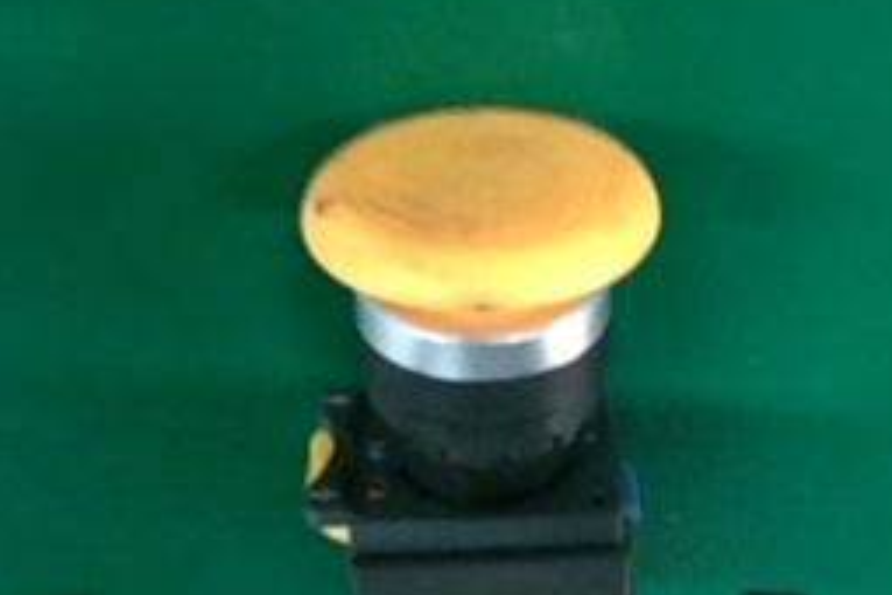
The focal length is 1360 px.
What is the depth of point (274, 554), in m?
0.187
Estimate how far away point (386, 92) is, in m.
0.163
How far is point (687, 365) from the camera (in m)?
0.177
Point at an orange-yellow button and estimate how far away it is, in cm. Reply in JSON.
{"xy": [477, 222], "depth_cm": 15.2}
